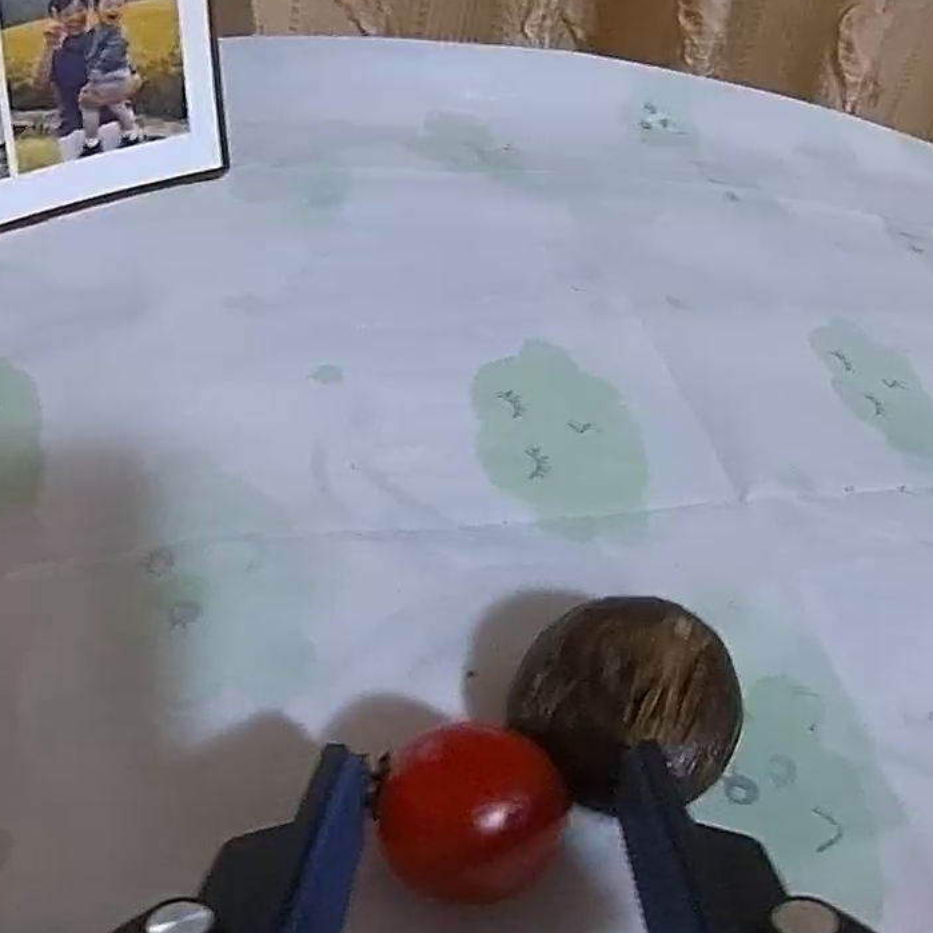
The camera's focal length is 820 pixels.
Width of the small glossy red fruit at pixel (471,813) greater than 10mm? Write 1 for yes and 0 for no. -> 1
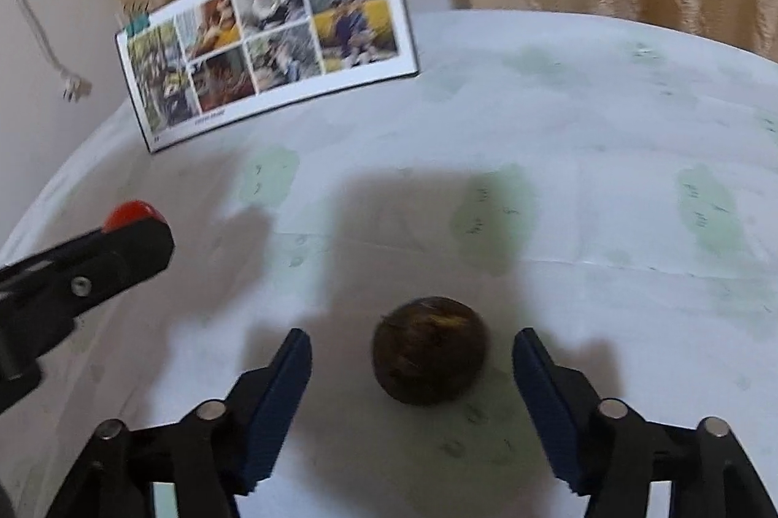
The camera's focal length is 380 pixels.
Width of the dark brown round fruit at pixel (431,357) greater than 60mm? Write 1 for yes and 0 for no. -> 0
